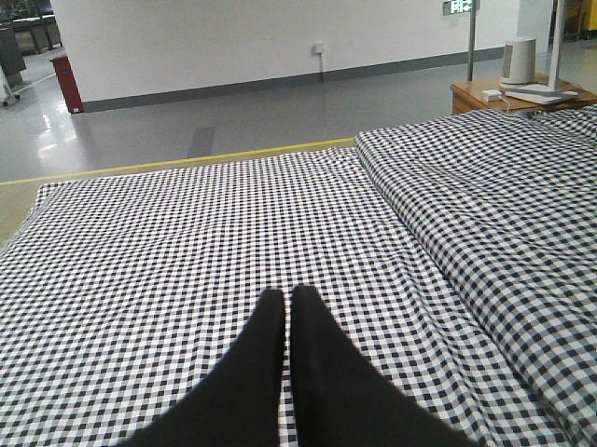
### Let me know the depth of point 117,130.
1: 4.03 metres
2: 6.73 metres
1: 4.03 metres

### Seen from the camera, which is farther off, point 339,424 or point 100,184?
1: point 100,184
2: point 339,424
1: point 100,184

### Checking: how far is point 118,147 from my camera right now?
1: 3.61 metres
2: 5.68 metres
1: 3.61 metres

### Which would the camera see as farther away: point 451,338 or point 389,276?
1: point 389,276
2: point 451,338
1: point 389,276

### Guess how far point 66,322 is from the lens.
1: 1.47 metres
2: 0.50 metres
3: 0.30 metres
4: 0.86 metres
4: 0.86 metres

